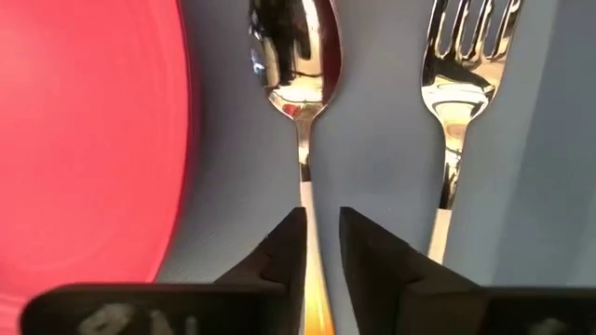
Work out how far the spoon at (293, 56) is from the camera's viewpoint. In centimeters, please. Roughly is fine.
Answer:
11 cm
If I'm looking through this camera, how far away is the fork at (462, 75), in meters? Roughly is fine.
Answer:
0.10 m
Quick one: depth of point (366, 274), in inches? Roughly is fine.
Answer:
3 in
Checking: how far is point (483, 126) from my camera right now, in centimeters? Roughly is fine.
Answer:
11 cm
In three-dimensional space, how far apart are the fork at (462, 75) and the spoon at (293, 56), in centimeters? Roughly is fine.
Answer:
6 cm
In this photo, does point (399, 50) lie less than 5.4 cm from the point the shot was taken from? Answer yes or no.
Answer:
No
